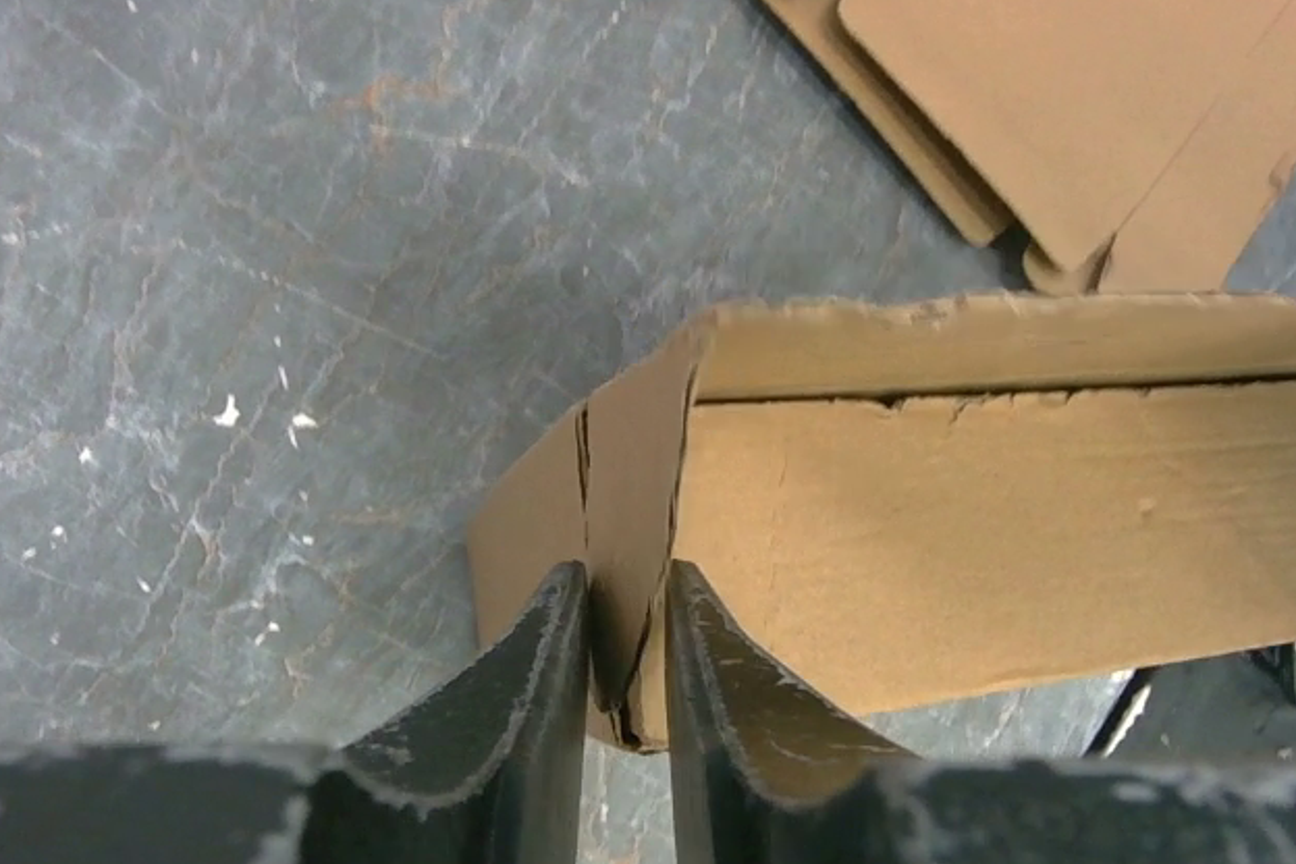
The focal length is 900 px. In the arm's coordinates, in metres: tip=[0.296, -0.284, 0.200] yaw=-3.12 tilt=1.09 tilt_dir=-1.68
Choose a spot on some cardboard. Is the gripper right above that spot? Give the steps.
Cardboard: pixel (991, 489)
Where the gripper would land: (499, 611)
Gap right in the picture ≈ 0.080 m
Gap up in the picture ≈ 0.019 m
Picture right, in the arm's axes = (cos(yaw), sin(yaw)) = (cos(-3.12), sin(-3.12)) = (-1.000, -0.022)
Picture up, in the arm's axes = (-sin(yaw), cos(yaw)) = (0.022, -1.000)
Move = gap right × picture right + gap up × picture up = 0.080 × (-1.000, -0.022) + 0.019 × (0.022, -1.000) = (-0.080, -0.021) m
Goal = tip + move = (0.296, -0.284) + (-0.080, -0.021) = (0.216, -0.305) m
Length of the move = √((-0.080)² + (-0.021)²) = 0.083 m
Lined up (within 0.02 m)? 0.083 ≥ 0.02, so no
